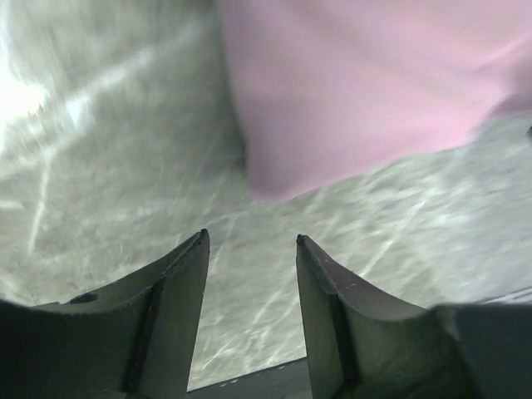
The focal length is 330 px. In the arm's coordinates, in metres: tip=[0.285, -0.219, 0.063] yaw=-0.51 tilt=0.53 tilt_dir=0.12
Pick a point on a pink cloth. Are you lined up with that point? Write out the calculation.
Pink cloth: at (350, 86)
Spot straight below the gripper: (217, 187)
Offset right in the picture ≈ 0.080 m
Offset up in the picture ≈ 0.050 m
Picture right, in the arm's axes = (cos(yaw), sin(yaw)) = (cos(-0.51), sin(-0.51)) = (0.873, -0.488)
Picture up, in the arm's axes = (-sin(yaw), cos(yaw)) = (0.488, 0.873)
Move = offset right × picture right + offset up × picture up = 0.080 × (0.873, -0.488) + 0.050 × (0.488, 0.873) = (0.094, 0.005) m
New position = tip + move = (0.285, -0.219) + (0.094, 0.005) = (0.379, -0.214) m
Length of the move = √(0.094² + 0.005²) = 0.094 m
Lined up (within 0.02 m)? 0.094 ≥ 0.02, so no
